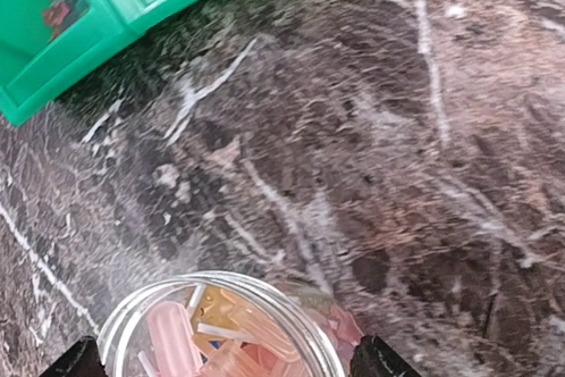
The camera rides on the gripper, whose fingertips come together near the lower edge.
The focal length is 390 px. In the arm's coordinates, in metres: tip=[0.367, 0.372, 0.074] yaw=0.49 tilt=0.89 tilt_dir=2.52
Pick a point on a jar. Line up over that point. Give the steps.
Jar: pixel (127, 340)
Going straight down, the gripper lands at: (266, 346)
Offset right in the picture: about -0.055 m
Offset up in the picture: about -0.001 m
Picture right, in the arm's axes = (cos(yaw), sin(yaw)) = (cos(0.49), sin(0.49)) = (0.882, 0.471)
Picture up, in the arm's axes = (-sin(yaw), cos(yaw)) = (-0.471, 0.882)
Move = offset right * picture right + offset up * picture up = -0.055 * (0.882, 0.471) + (-0.001) * (-0.471, 0.882) = (-0.048, -0.027) m
New position = tip + move = (0.367, 0.372) + (-0.048, -0.027) = (0.319, 0.345) m
Length of the move = sqrt((-0.048)^2 + (-0.027)^2) = 0.055 m
Lined up already (within 0.02 m)? 0.055 >= 0.02, so no
